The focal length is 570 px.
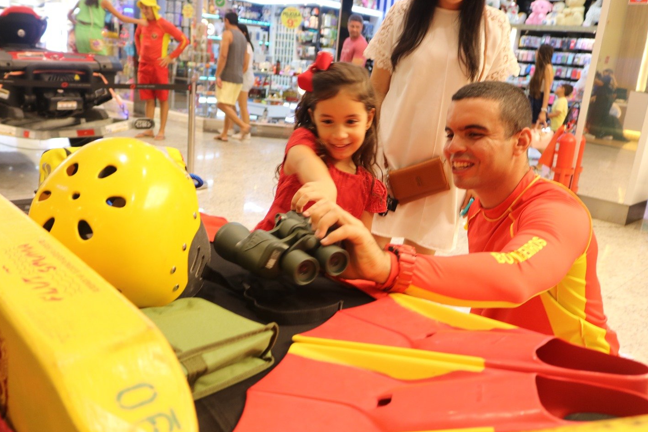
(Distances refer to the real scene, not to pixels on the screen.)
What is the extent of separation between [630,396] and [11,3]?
391 inches

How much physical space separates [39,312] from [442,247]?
5.99 feet

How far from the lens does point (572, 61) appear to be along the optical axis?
9.72m

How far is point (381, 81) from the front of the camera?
7.54 ft

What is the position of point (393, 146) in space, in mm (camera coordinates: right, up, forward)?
(273, 275, 2243)

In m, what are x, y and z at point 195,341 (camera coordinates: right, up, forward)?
(-0.19, -0.19, 0.84)

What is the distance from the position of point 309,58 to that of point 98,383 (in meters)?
9.16

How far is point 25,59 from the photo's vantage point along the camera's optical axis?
15.5 ft

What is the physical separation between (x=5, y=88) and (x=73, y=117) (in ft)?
1.87

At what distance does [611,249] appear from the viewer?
464cm

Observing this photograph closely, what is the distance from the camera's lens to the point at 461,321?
108 cm

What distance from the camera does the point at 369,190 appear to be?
1.87m

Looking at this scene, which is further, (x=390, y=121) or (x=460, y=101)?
(x=390, y=121)

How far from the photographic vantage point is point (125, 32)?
335 inches

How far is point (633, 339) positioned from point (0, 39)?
5.78 metres

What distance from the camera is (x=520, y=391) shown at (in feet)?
2.49

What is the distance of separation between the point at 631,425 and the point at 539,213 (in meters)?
0.75

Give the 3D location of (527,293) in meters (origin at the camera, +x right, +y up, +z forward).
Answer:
(0.41, -0.16, 1.16)

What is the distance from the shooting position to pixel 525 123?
4.90 ft

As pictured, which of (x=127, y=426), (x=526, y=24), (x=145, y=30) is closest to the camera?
(x=127, y=426)

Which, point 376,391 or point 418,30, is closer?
point 376,391

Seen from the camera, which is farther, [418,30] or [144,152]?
[418,30]

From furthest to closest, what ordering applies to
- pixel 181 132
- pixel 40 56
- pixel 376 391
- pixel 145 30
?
1. pixel 181 132
2. pixel 145 30
3. pixel 40 56
4. pixel 376 391
